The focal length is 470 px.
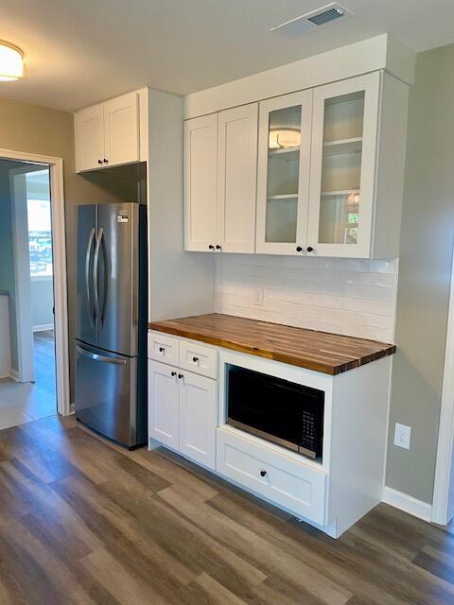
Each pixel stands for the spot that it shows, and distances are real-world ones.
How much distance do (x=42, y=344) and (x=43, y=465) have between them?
3.68m

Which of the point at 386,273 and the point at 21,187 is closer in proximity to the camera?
the point at 386,273

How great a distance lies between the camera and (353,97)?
7.95 feet

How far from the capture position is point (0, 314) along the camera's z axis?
5.00 meters

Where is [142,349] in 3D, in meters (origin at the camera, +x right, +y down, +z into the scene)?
(-0.60, 0.33, 3.30)

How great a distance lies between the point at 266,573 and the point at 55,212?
2985 millimetres

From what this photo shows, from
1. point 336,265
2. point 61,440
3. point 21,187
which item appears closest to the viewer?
point 336,265

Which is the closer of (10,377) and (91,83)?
(91,83)

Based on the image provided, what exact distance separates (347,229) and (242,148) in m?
0.91

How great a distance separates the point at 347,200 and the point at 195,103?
1.39 meters

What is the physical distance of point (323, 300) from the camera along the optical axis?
2963 mm

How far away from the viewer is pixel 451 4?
1.91m

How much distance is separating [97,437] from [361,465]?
201 cm

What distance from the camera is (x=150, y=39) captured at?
2.32 m

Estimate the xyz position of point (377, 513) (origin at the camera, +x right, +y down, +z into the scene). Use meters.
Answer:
(0.85, 1.20, 2.64)

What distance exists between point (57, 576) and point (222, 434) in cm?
109

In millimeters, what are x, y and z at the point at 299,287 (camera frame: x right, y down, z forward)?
(479, -97, 3090)

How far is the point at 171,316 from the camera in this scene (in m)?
3.39

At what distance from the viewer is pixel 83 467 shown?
10.2 feet

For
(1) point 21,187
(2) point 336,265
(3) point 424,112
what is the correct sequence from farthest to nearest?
(1) point 21,187, (2) point 336,265, (3) point 424,112

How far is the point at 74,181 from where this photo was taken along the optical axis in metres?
3.81

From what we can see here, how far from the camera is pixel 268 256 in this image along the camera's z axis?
327 cm

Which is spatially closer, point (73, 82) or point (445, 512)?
point (445, 512)
